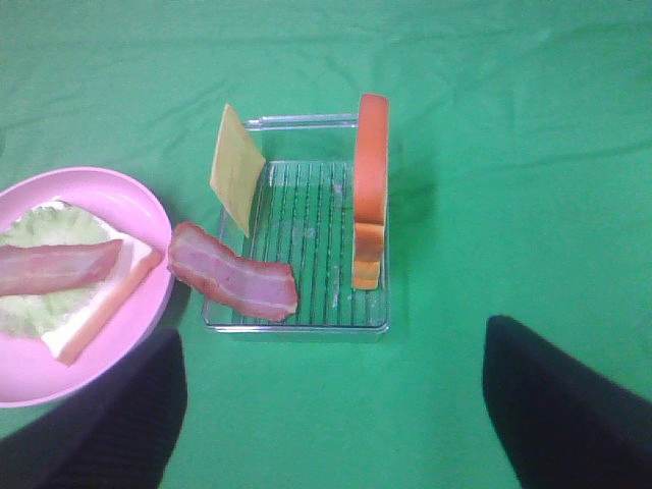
Prompt: Operator question: is the tray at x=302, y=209 to the gripper's left in this view? Write 1 for yes and 0 for no.
Response: 1

Prompt: How big is the gap between the gripper tips and the strip at x=259, y=289? I need it in inches.
Response: Approximately 10.7 in

Prompt: How far should the end effector advance along its axis to be level with the tray? I need it in inches.
Response: Approximately 12.6 in

